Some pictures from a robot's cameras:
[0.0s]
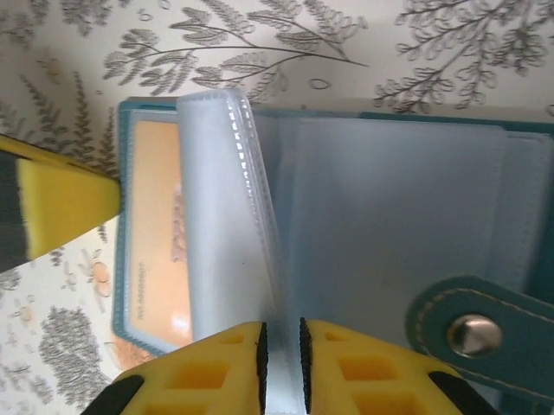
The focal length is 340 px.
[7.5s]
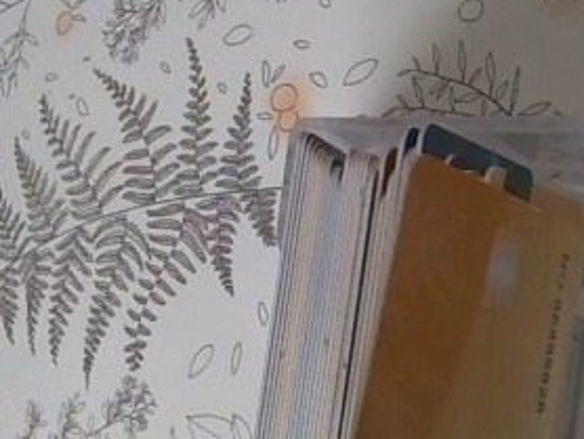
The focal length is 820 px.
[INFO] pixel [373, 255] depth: 8.9 centimeters
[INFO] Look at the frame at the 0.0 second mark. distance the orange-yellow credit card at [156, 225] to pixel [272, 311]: 6.5 centimeters
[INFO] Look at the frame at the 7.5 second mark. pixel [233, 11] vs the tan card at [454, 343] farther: pixel [233, 11]
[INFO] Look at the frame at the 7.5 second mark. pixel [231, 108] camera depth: 23.3 centimeters
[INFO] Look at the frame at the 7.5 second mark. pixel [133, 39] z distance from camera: 26.2 centimeters
